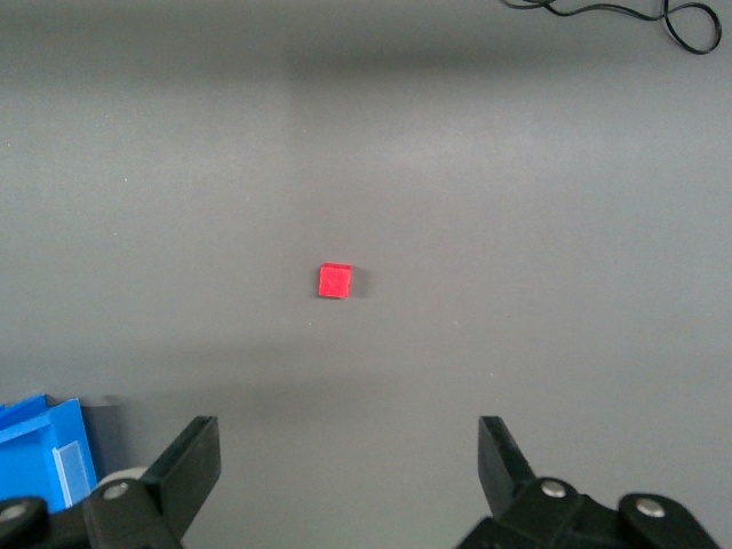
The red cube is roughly 0.038 m across.
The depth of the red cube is 0.548 m.
